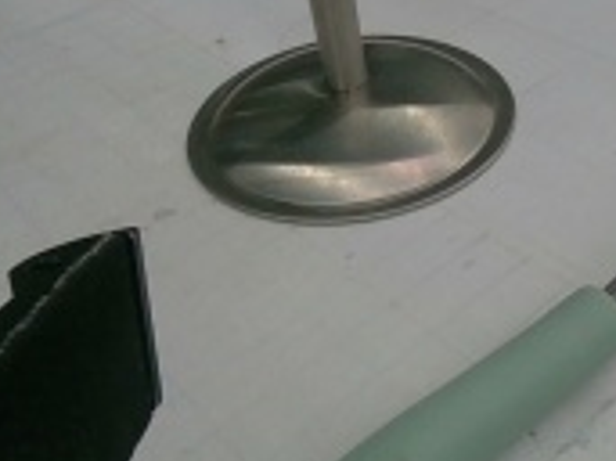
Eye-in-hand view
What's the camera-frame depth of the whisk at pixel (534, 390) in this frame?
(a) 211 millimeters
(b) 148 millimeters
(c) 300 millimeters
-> a
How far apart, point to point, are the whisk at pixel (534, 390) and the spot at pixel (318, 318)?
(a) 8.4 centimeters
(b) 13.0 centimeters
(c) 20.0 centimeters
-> a
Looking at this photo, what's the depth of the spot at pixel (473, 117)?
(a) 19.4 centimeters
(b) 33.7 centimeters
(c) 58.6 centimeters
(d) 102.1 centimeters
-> b
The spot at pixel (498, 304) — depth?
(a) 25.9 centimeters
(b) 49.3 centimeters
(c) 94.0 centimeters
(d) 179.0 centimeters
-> a
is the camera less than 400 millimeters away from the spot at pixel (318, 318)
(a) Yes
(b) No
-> a
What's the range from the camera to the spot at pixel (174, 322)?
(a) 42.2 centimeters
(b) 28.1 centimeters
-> b
